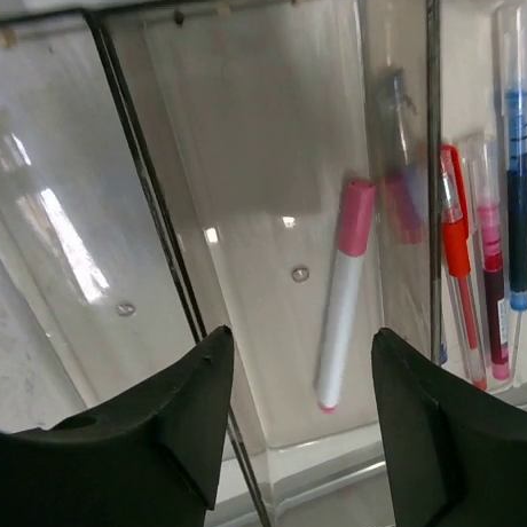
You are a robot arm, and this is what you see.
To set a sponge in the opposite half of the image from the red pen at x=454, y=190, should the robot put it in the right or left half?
left
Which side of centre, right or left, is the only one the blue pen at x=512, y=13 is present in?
right
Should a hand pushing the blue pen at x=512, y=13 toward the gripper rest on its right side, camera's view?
yes
